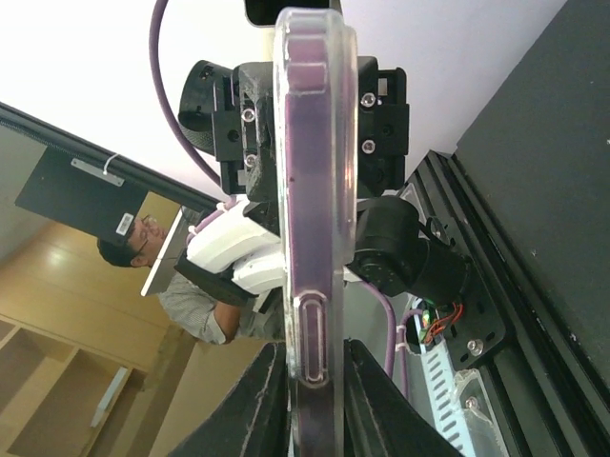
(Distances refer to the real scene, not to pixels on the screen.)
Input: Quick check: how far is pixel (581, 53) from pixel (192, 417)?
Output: The distance is about 3166 millimetres.
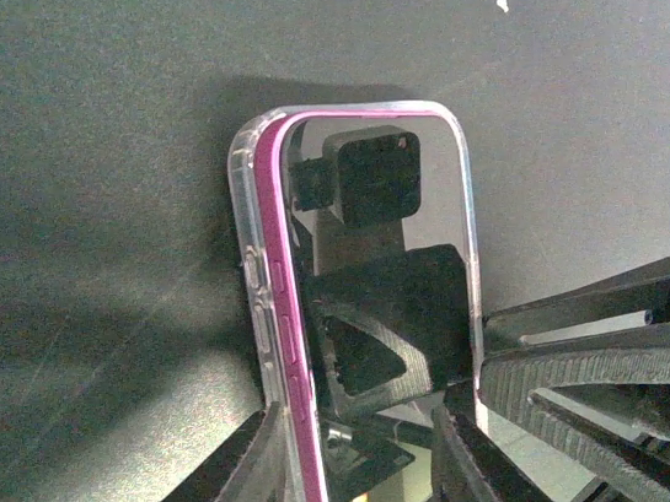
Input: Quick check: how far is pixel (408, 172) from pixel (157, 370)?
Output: The distance is about 80 millimetres.
